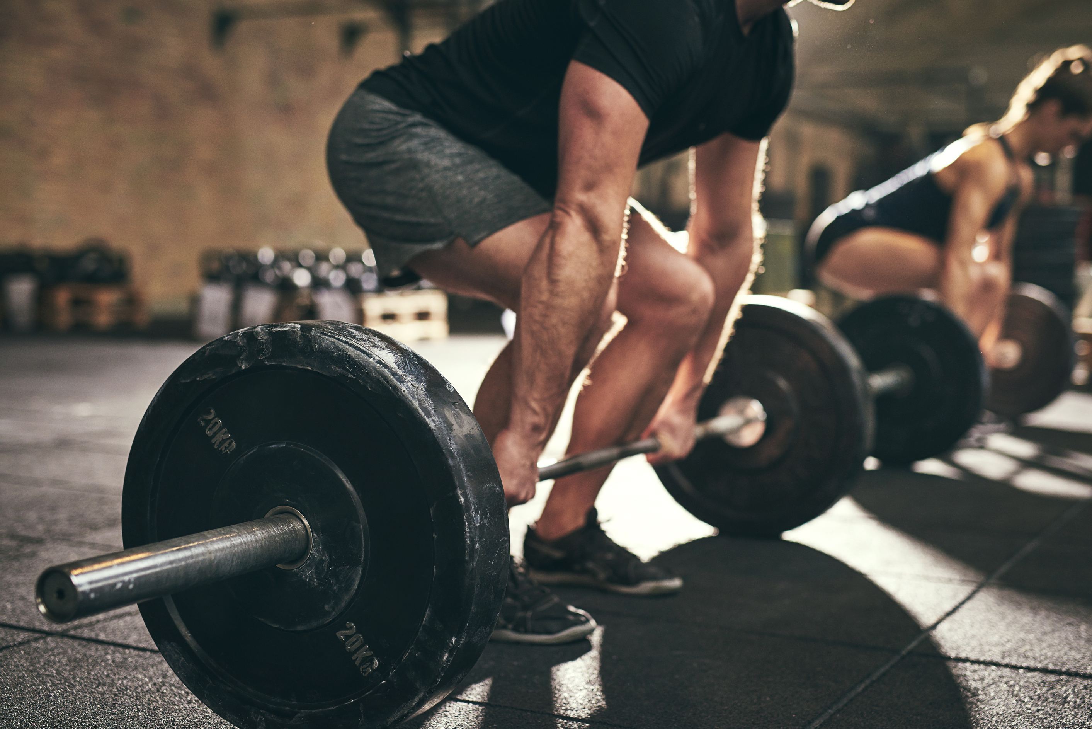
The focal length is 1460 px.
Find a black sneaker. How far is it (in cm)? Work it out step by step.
Position in the image: (594, 563)
Edge pixels: (523, 545), (681, 584)
Apparent size = √((681 - 523)² + (584 - 545)²) = 163 px
Real size ≈ 27.0 cm
Distance from the camera = focal length · real size / apparent size = 1460 · 27.0 / 163 = 241.8 cm
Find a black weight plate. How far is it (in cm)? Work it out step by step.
Position in the image: (794, 424)
Edge pixels: (739, 533), (818, 313)
Apparent size = √((818 - 739)² + (533 - 313)²) = 234 px
Real size ≈ 44.0 cm
Distance from the camera = focal length · real size / apparent size = 1460 · 44.0 / 234 = 274.5 cm
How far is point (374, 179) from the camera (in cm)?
220.5
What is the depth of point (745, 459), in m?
2.742
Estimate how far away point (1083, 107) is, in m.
3.651
